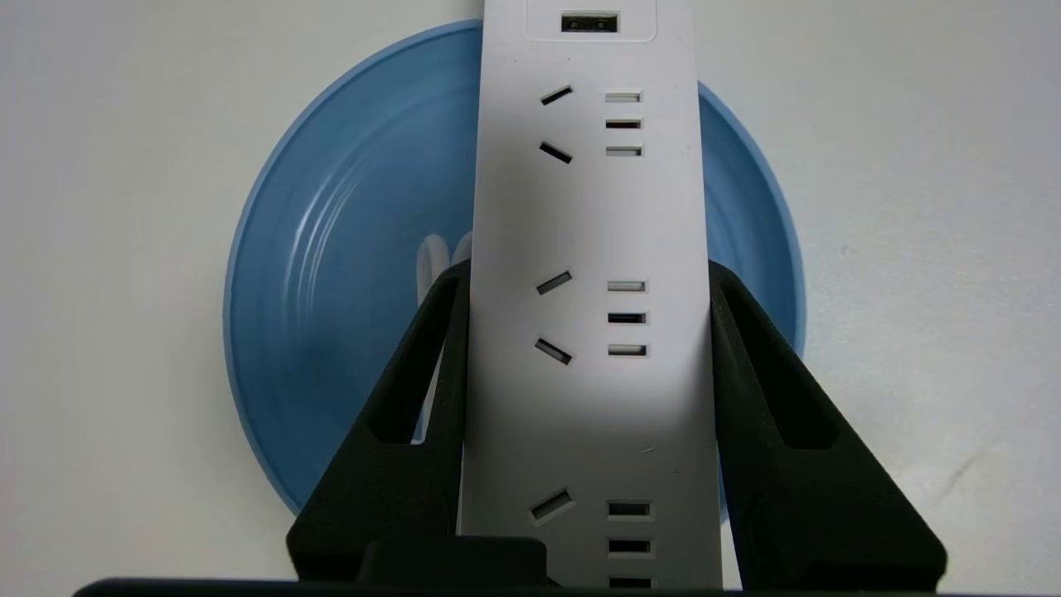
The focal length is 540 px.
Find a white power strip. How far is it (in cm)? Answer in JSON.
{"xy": [591, 478], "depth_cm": 10.6}
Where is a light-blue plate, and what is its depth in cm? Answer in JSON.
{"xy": [366, 179], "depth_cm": 21.8}
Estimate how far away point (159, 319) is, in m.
0.24
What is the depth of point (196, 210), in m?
0.25
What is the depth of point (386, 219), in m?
0.22
